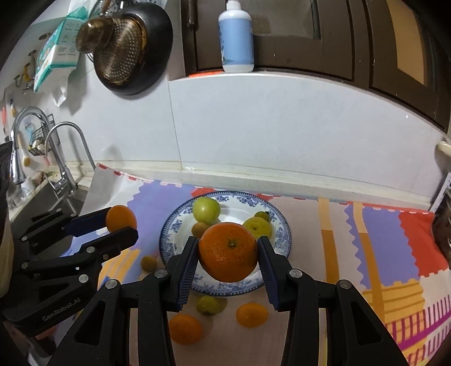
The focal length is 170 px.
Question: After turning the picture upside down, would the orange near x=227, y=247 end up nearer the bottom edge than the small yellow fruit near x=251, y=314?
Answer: yes

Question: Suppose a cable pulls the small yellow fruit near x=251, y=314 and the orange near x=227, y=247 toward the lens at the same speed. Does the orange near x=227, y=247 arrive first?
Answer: yes

